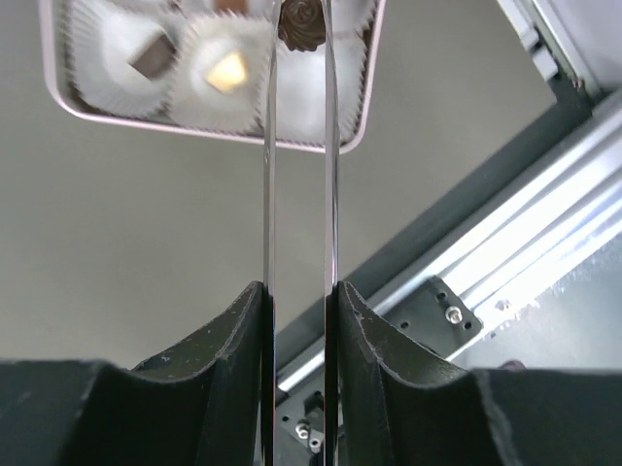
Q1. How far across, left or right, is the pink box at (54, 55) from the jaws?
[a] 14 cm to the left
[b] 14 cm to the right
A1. [a]

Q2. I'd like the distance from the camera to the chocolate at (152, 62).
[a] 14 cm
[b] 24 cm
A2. [b]

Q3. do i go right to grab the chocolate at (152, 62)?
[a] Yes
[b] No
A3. [b]

